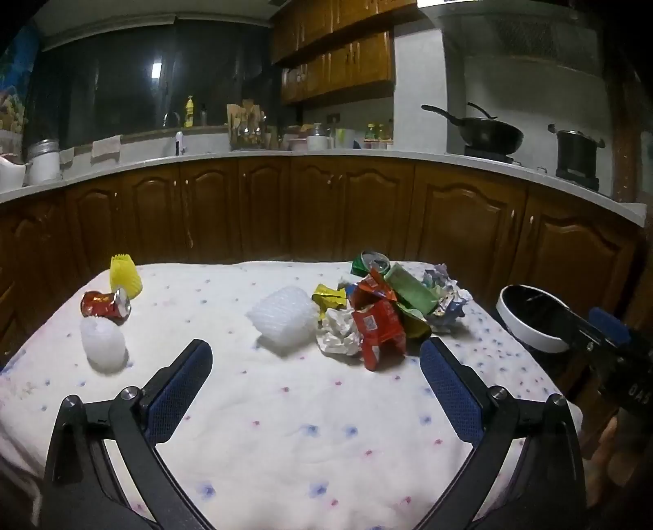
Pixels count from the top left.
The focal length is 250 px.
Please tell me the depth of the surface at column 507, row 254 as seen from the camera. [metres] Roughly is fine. 0.65
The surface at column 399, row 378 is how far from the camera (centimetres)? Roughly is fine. 26
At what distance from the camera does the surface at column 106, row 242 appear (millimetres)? 1005
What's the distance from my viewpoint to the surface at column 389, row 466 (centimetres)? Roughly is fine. 16
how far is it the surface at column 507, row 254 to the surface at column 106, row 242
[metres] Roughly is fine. 1.79
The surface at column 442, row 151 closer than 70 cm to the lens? no
